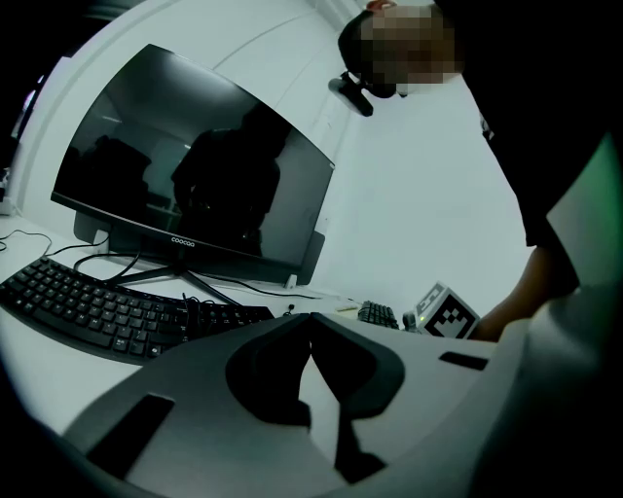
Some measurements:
### Is the dark curved monitor at pixel (195,186) located more distant from the camera compared to pixel (421,190)?
(a) No
(b) Yes
a

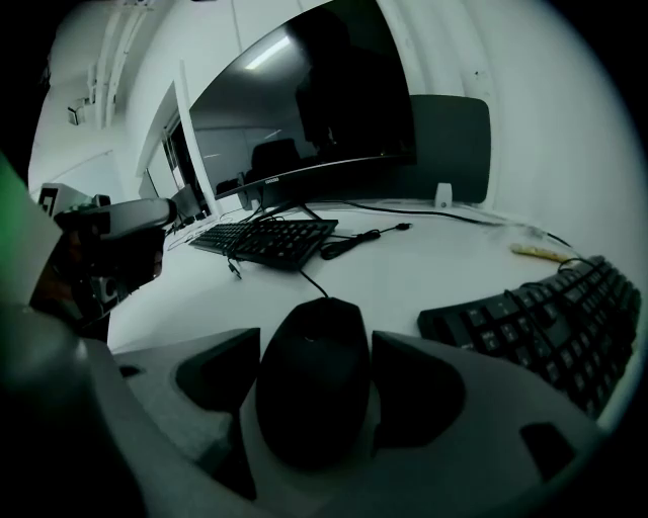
### Is pixel (368,294) located more distant from the camera compared to pixel (266,278)?
(a) Yes
(b) No
b

